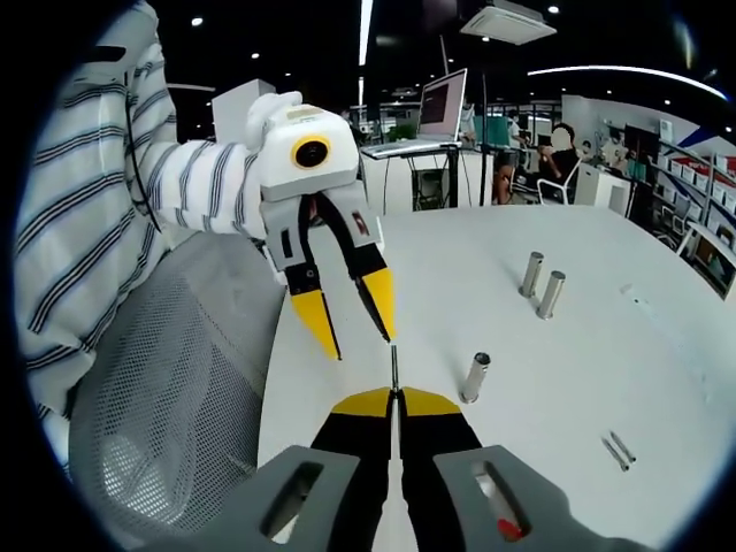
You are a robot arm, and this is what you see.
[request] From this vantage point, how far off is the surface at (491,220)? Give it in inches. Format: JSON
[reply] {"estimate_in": 21.9}
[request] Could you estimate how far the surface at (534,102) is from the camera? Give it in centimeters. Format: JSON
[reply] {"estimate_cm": 368.0}
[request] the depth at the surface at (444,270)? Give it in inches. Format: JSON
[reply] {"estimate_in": 15.2}
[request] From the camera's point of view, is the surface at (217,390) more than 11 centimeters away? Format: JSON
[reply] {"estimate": true}
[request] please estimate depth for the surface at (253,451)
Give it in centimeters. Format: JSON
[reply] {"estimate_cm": 19.0}
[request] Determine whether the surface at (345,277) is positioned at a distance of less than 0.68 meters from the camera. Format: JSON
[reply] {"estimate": true}
